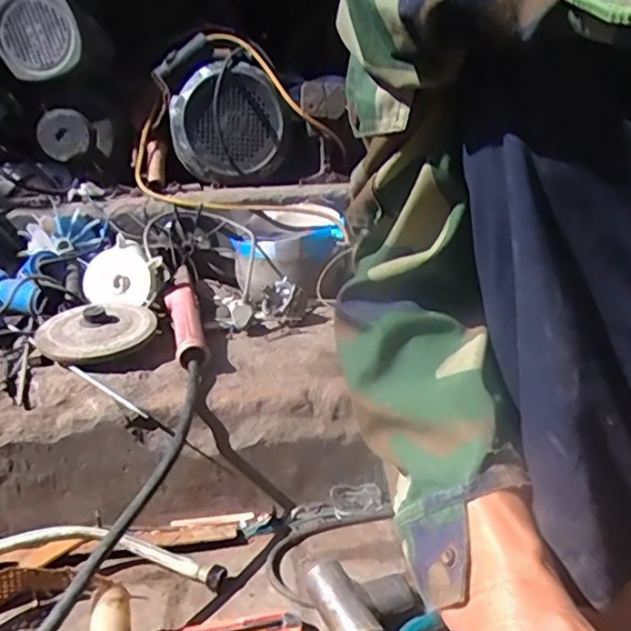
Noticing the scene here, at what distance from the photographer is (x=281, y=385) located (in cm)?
75.9

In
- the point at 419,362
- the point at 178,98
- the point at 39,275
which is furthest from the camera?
the point at 178,98

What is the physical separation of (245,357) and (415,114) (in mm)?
548

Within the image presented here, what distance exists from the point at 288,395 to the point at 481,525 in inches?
17.76

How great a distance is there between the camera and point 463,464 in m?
0.323

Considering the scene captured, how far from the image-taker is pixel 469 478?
0.317 meters

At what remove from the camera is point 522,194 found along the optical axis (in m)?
0.274

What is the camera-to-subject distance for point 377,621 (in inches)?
20.59

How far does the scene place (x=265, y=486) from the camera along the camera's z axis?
2.372 feet

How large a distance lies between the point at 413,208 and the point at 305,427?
17.27 inches

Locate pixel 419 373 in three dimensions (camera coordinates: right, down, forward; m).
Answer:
(0.063, 0.035, 0.370)

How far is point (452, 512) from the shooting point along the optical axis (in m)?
0.316

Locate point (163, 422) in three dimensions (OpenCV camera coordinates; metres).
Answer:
(-0.176, 0.124, 0.708)

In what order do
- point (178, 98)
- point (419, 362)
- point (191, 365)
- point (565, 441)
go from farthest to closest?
point (178, 98), point (191, 365), point (419, 362), point (565, 441)

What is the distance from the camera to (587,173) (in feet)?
0.879

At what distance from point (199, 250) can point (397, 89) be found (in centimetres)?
79.8

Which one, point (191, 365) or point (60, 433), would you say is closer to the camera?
point (60, 433)

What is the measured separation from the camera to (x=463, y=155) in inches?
12.18

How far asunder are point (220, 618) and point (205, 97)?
3.271 feet

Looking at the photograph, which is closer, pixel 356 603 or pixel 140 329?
pixel 356 603

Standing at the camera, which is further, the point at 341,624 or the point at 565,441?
the point at 341,624

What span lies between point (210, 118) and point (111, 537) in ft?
3.047

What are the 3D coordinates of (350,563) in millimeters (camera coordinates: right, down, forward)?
(37, 265, 653)
